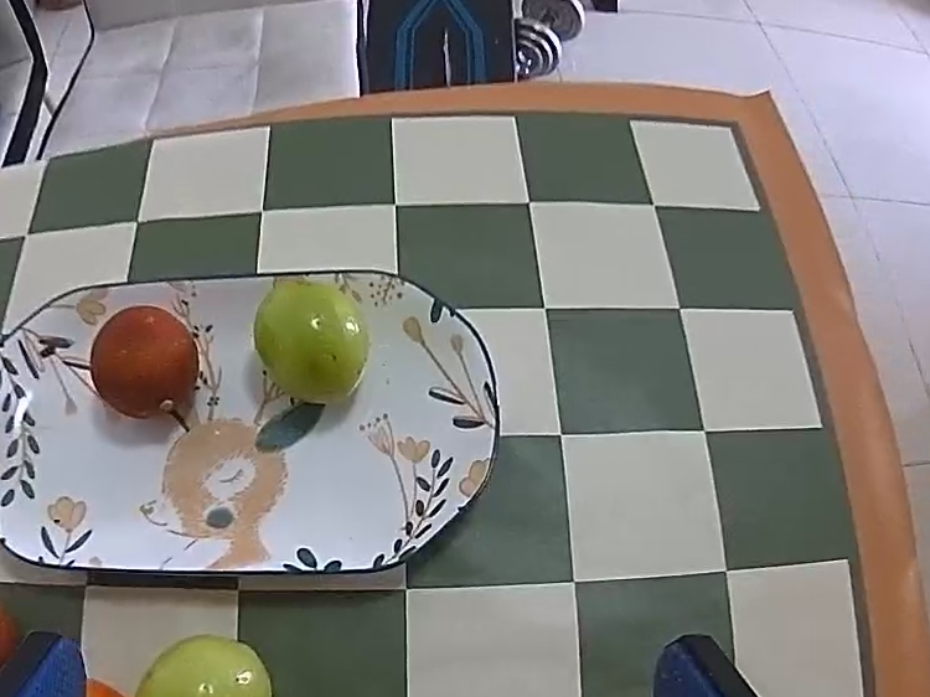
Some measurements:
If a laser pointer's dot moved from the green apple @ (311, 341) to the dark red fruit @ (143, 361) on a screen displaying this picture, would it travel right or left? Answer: Left.
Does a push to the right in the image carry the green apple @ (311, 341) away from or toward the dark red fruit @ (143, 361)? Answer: Away from.
